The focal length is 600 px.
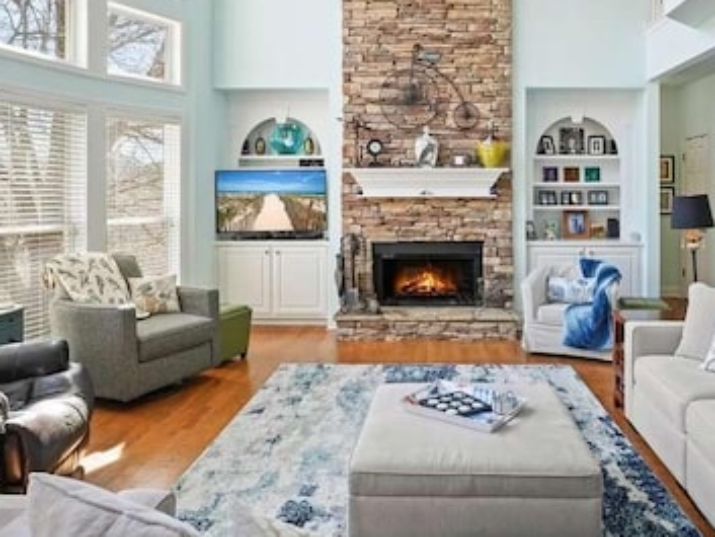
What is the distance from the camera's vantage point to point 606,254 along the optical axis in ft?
19.7

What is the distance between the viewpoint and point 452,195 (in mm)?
6026

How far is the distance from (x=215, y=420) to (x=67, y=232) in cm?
220

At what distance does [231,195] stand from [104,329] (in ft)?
9.08

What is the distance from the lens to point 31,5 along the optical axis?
15.1 ft

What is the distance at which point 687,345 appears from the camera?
125 inches

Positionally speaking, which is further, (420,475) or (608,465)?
(608,465)

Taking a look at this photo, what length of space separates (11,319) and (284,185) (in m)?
3.14

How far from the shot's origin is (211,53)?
6.27 m

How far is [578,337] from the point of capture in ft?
15.8

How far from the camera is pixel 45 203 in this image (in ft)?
15.7

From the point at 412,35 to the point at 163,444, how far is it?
441 centimetres

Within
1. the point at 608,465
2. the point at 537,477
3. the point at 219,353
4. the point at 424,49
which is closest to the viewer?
the point at 537,477

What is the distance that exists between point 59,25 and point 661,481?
17.0ft

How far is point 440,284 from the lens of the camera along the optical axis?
6369 mm

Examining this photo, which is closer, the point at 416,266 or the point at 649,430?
the point at 649,430

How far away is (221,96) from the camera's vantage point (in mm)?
6545

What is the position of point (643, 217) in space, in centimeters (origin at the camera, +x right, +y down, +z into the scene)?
(297, -52, 593)

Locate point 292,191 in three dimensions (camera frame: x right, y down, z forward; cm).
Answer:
(-67, -84, 648)

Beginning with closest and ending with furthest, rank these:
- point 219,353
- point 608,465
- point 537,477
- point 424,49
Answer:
1. point 537,477
2. point 608,465
3. point 219,353
4. point 424,49

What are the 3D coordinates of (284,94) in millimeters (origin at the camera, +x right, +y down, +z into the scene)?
(-778, -1920, 6554)

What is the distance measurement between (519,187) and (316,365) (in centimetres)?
279
